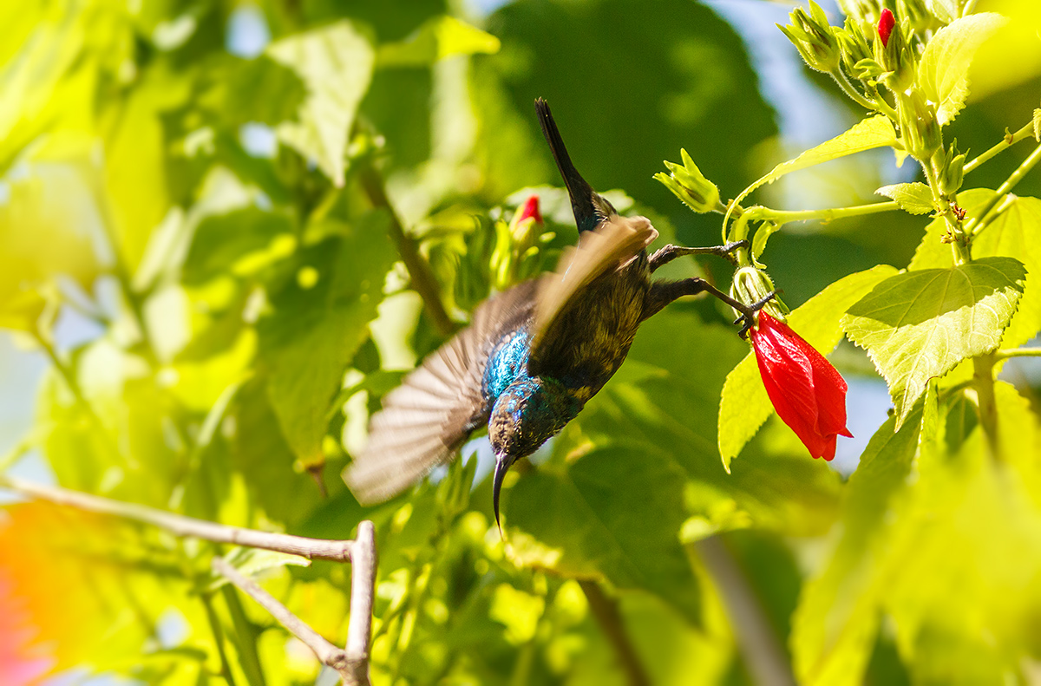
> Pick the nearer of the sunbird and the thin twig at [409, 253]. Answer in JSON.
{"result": "sunbird"}
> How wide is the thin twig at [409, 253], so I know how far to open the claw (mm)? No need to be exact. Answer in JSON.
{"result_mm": 6}
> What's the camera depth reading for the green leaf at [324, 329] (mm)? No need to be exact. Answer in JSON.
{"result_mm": 379}
